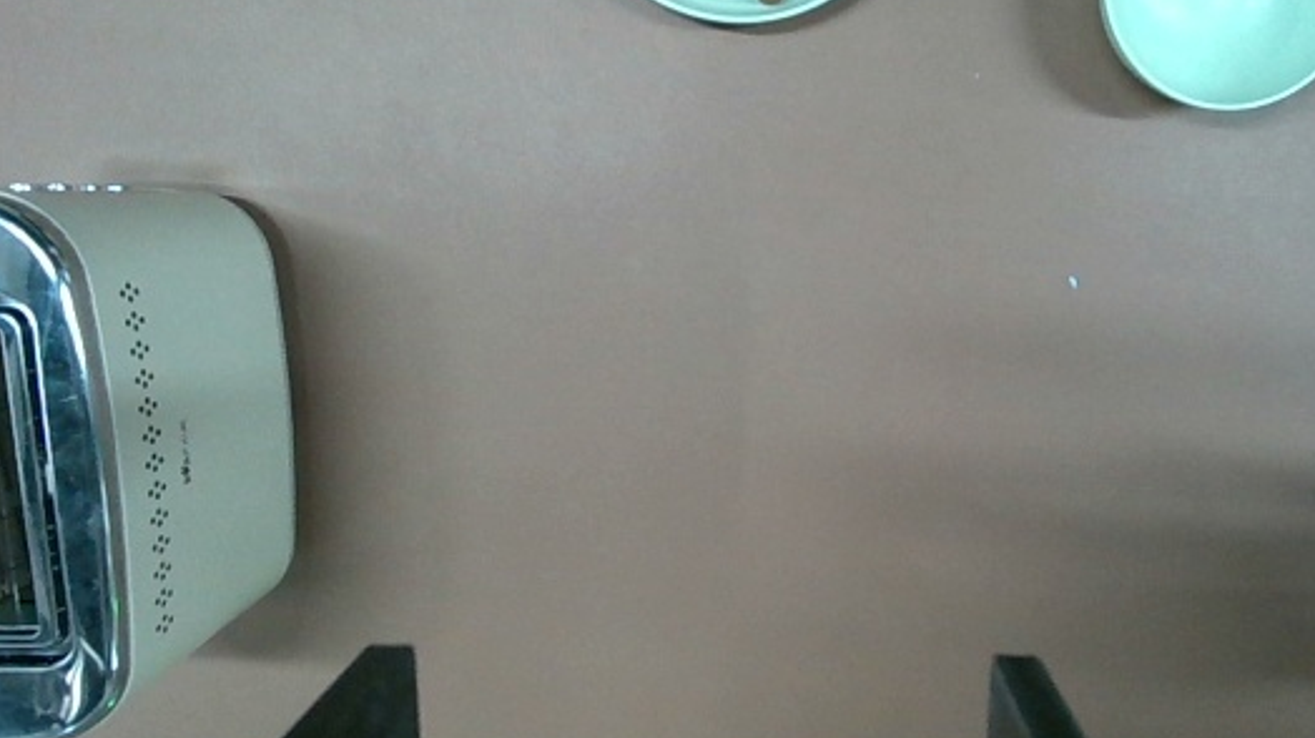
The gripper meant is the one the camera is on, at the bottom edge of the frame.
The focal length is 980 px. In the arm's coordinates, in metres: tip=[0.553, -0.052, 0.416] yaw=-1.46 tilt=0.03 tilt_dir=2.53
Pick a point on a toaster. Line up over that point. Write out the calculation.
Toaster: pixel (121, 448)
Where the gripper would land: (761, 369)
Error right in the image ≈ -0.280 m
Error up in the image ≈ -0.009 m
Image right, in the arm's axes = (cos(yaw), sin(yaw)) = (cos(-1.46), sin(-1.46)) = (0.111, -0.994)
Image up, in the arm's axes = (-sin(yaw), cos(yaw)) = (0.994, 0.111)
Move = error right * image right + error up * image up = -0.280 * (0.111, -0.994) + (-0.009) * (0.994, 0.111) = (-0.040, 0.277) m
Goal = tip + move = (0.553, -0.052) + (-0.040, 0.277) = (0.513, 0.225) m
Distance to move = sqrt((-0.040)^2 + 0.277^2) = 0.280 m
Lined up to begin with (within 0.02 m)? 0.280 >= 0.02, so no
